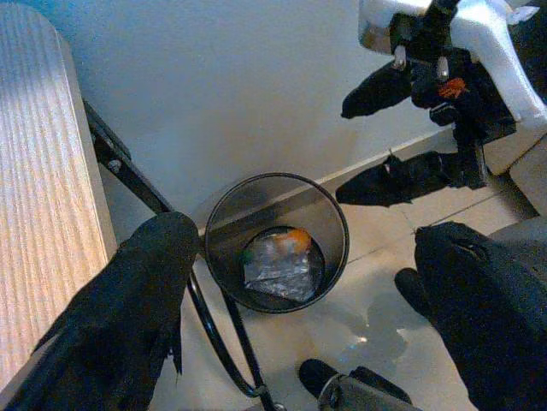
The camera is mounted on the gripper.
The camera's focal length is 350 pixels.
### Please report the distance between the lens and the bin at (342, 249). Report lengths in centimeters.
Around 67.9 cm

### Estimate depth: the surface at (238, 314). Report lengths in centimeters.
Around 74.5 cm

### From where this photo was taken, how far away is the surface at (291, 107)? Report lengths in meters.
Around 0.510 m

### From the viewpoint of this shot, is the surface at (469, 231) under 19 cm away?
Yes

